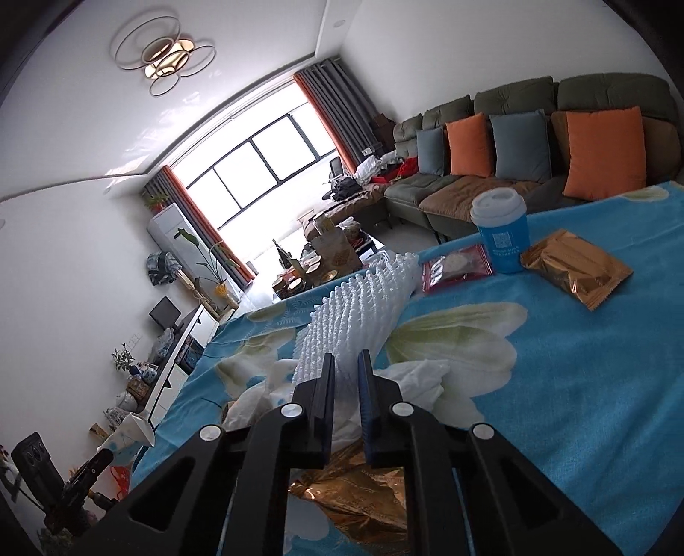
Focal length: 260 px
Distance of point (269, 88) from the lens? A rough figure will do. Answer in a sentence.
Relative to the camera, point (269, 88) sits at a depth of 269 centimetres.

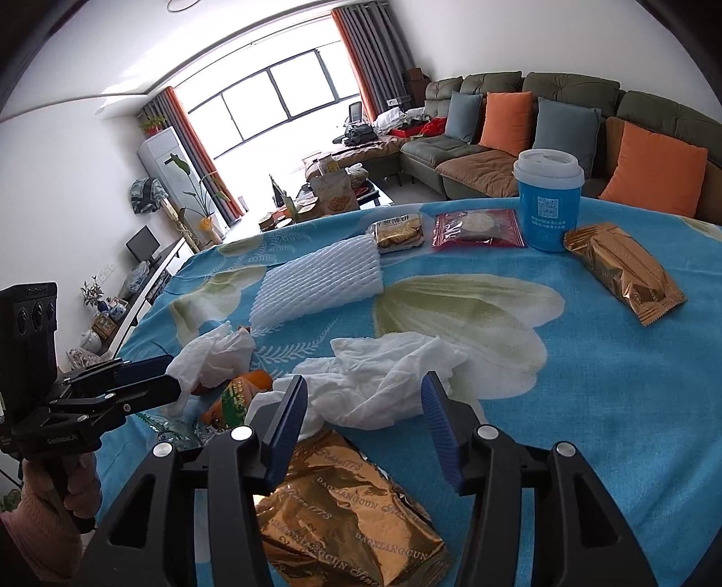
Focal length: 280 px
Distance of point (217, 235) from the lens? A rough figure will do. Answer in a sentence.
Relative to the camera, point (217, 235) sits at a depth of 293 centimetres.

